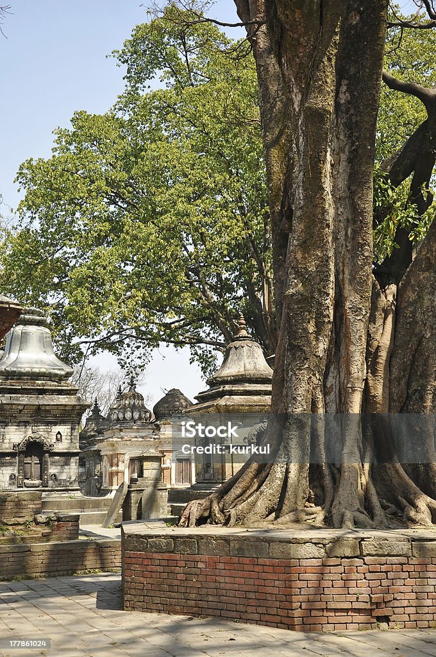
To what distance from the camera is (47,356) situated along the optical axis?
65.9 ft

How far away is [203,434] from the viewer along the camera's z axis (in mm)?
14383

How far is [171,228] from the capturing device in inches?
884

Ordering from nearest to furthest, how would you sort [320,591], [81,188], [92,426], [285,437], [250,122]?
[320,591], [285,437], [250,122], [81,188], [92,426]

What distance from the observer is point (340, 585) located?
6.35m

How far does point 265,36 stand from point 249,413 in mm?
6747

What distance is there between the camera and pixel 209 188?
2273cm

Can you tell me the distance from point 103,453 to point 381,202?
1478 cm

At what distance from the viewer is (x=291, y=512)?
24.5 feet

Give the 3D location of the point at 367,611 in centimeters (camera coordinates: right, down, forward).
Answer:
(130, 247, 637)

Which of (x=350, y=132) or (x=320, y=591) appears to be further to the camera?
(x=350, y=132)

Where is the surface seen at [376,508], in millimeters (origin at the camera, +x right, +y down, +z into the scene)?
(1608, 1830, 7414)

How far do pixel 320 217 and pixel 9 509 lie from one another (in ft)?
19.8

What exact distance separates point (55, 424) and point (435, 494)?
12623mm

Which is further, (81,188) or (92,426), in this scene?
(92,426)

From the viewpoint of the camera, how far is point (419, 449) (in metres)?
8.18

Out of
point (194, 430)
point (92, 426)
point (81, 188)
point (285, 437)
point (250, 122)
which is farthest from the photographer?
point (92, 426)

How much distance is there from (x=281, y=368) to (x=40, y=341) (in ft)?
43.3

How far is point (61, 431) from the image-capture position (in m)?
18.7

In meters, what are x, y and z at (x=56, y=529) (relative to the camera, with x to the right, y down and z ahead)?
(-2.31, 2.87, 10.41)

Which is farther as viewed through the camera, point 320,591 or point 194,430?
point 194,430

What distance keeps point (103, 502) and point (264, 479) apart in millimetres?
10578

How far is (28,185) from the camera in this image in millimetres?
24422
